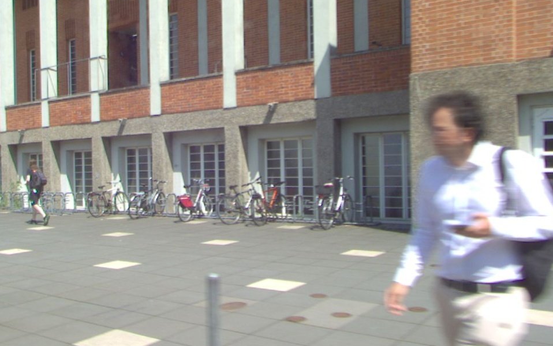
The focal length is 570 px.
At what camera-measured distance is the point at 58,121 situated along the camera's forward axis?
20.7 meters

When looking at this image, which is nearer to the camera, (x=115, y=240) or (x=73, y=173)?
(x=115, y=240)

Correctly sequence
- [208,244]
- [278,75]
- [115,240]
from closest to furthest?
[208,244]
[115,240]
[278,75]

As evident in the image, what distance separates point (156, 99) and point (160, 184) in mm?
2668

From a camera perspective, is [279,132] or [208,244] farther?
[279,132]

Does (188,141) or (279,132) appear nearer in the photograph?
(279,132)

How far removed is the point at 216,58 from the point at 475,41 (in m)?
10.6

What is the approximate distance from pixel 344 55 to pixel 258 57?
5001 mm

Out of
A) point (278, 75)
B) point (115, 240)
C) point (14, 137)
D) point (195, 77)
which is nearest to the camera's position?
point (115, 240)

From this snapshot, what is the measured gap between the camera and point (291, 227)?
44.5 feet

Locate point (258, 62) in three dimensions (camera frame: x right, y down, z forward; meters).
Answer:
(-0.66, -3.56, 19.13)

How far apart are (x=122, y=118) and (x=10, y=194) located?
7.47 m

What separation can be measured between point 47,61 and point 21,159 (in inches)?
175

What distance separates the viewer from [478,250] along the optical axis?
263 centimetres

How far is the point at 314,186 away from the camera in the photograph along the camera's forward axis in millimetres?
15865

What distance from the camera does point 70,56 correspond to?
24.3 m

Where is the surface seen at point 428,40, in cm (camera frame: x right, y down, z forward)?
(291, -250, 1174)

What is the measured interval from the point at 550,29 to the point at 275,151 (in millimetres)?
7973

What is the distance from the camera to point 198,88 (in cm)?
1724

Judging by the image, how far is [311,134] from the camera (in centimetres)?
1590

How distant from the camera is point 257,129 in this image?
1680 centimetres

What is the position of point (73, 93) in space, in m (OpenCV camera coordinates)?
(-9.14, -3.47, 24.49)

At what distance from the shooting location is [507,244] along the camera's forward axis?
2.65 m
